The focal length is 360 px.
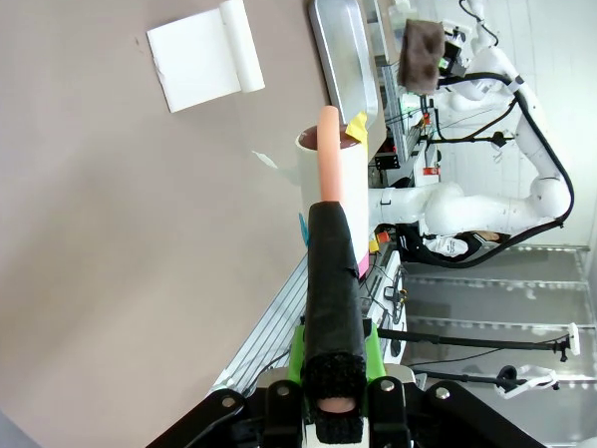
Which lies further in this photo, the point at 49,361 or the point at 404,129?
the point at 404,129

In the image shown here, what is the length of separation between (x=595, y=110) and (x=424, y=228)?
3.210 metres

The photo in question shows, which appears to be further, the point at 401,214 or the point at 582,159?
the point at 582,159

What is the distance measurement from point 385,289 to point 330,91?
32.50 inches

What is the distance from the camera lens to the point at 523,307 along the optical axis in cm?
311.3

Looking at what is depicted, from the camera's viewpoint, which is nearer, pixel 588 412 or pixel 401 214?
pixel 401 214

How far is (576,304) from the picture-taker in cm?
286.7

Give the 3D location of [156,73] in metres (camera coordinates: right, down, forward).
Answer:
(-0.160, -0.170, 0.363)

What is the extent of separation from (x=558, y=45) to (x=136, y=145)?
3.741 m

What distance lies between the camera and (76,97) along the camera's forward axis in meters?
0.281

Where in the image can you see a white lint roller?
[331, 165]

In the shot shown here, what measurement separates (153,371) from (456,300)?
3697mm

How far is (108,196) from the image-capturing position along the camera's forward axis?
12.71 inches

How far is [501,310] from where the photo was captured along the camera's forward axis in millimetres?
3184

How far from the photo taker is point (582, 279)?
10.093 ft

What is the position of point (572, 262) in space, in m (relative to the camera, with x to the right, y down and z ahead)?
(3.172, 0.438, 3.328)

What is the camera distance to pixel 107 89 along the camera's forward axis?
1.017 ft

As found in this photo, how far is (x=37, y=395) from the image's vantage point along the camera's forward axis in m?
0.240
